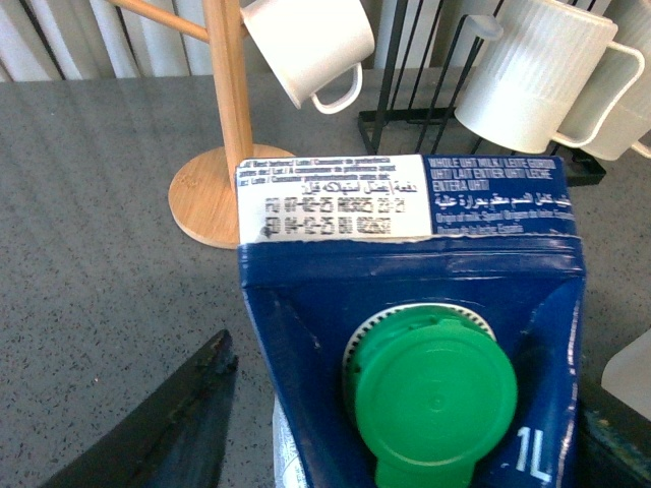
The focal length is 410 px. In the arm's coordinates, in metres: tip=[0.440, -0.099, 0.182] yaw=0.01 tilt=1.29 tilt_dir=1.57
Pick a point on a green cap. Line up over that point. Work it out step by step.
Green cap: pixel (427, 390)
Where the gripper would land: (360, 335)
Gap right in the image ≈ 0.007 m
Gap up in the image ≈ -0.024 m
Image right, in the arm's axes = (cos(yaw), sin(yaw)) = (cos(0.01), sin(0.01)) = (1.000, 0.010)
Image up, in the arm's axes = (-sin(yaw), cos(yaw)) = (-0.010, 1.000)
Move = gap right * image right + gap up * image up = 0.007 * (1.000, 0.010) + (-0.024) * (-0.010, 1.000) = (0.007, -0.024) m
Goal = tip + move = (0.440, -0.099) + (0.007, -0.024) = (0.447, -0.123) m
Distance to move = sqrt(0.007^2 + (-0.024)^2) = 0.025 m
Lined up before the move (within 0.02 m)? 0.025 >= 0.02, so no
